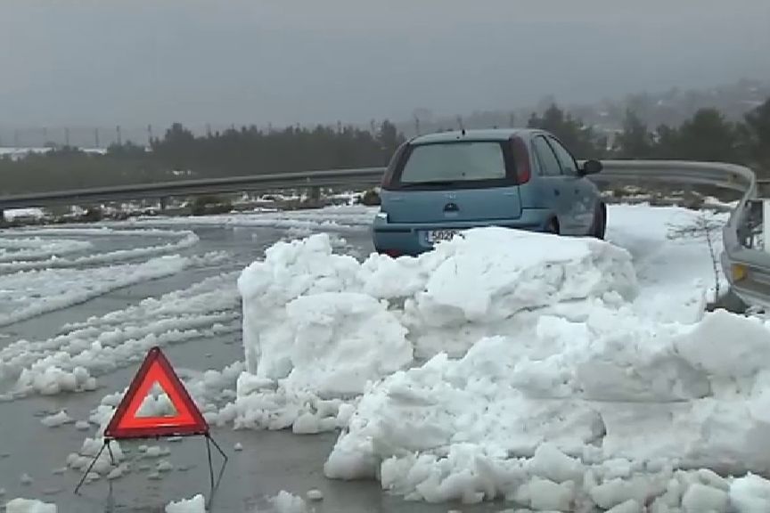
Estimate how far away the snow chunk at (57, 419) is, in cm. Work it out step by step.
Edges: (43, 424), (69, 414)
Real size ≈ 18.0 cm
Apparent size = √((69 - 43)² + (424 - 414)²) = 28 px
Focal length ≈ 1220 px
Distance = focal length · real size / apparent size = 1220 · 18.0 / 28 = 784.3 cm
